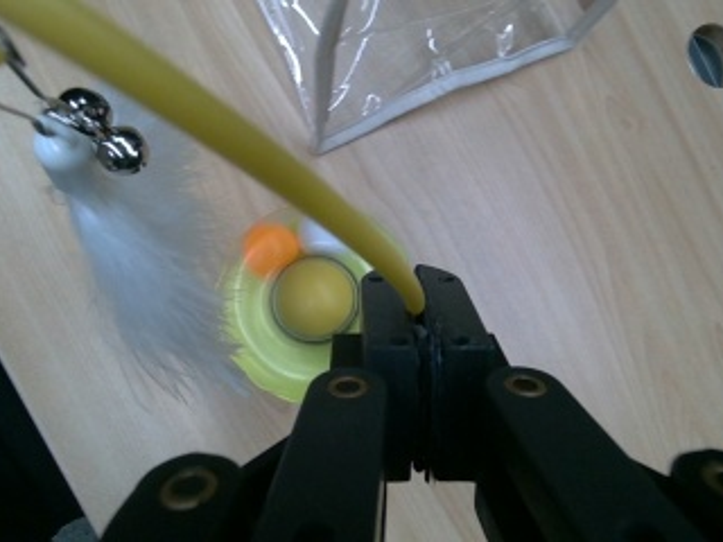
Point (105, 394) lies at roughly 11 in from the camera.
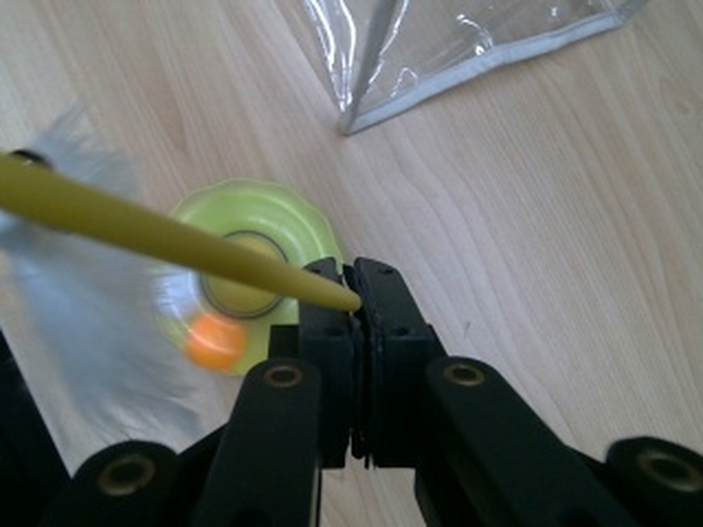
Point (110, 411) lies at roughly 9 in from the camera.
